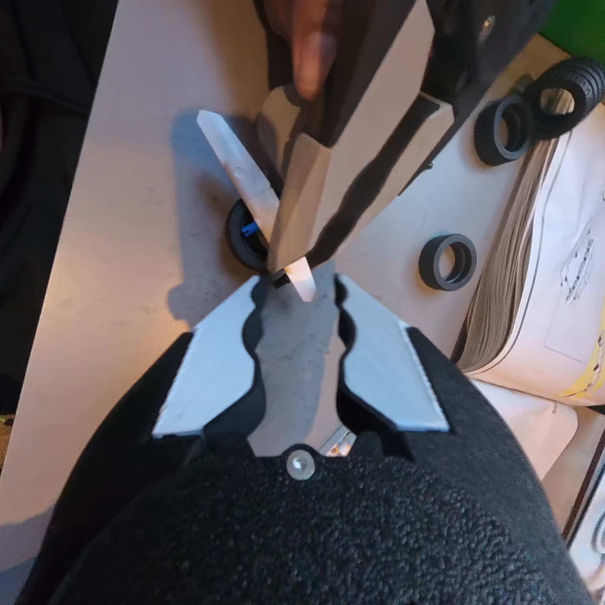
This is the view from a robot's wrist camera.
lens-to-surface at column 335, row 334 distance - 18.1 cm
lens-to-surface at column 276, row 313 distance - 16.5 cm
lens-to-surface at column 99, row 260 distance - 13.0 cm
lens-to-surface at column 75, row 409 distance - 13.7 cm
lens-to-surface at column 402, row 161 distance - 11.3 cm
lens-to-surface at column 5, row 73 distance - 16.9 cm
